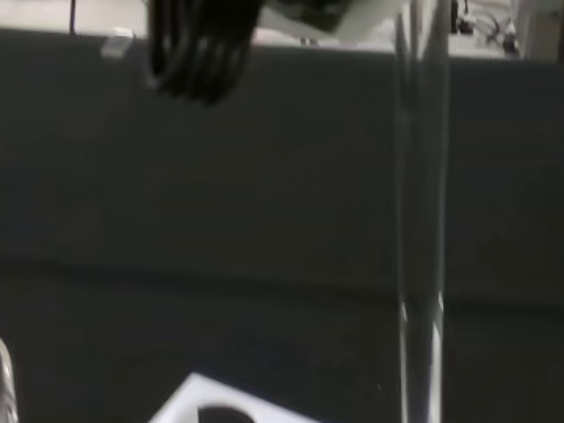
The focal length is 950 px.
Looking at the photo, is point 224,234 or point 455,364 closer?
point 455,364

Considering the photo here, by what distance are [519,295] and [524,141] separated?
0.181 meters

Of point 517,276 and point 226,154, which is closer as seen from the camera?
point 517,276

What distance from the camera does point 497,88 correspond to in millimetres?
768

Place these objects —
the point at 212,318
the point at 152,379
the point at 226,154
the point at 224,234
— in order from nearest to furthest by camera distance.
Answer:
the point at 152,379, the point at 212,318, the point at 224,234, the point at 226,154

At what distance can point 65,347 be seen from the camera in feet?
1.662

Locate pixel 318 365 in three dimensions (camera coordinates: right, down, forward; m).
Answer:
(0.019, 0.081, 0.498)

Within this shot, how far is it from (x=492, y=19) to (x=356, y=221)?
2203 millimetres

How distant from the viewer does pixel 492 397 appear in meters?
0.482

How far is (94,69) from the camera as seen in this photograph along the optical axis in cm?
78.7

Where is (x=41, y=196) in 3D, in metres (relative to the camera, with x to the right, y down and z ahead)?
(-0.158, -0.010, 0.627)

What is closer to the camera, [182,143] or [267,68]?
[182,143]

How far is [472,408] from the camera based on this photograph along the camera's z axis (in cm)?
47.5

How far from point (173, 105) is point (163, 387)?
1.011 ft

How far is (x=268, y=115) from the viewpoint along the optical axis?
724 mm

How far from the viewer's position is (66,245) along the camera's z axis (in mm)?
582

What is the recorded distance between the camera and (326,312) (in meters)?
0.533

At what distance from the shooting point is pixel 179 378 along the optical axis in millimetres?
488

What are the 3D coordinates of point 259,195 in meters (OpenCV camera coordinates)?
(-0.015, -0.011, 0.633)

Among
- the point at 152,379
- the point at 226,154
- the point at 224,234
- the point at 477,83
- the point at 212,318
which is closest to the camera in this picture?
the point at 152,379

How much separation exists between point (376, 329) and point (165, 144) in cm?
24.0

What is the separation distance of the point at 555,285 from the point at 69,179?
32.0 centimetres

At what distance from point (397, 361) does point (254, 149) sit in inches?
9.12
